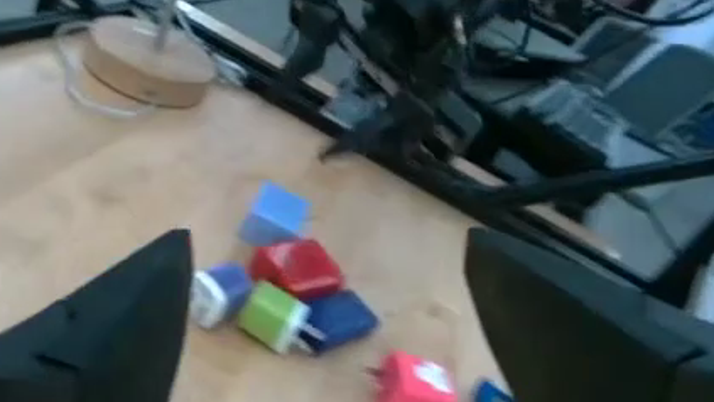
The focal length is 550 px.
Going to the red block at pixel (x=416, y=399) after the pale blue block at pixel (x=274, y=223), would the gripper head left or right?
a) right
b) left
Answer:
a
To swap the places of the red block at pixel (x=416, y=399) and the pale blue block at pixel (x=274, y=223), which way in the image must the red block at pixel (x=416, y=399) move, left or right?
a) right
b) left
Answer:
b
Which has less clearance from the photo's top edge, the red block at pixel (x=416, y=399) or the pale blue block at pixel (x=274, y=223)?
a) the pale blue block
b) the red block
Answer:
a
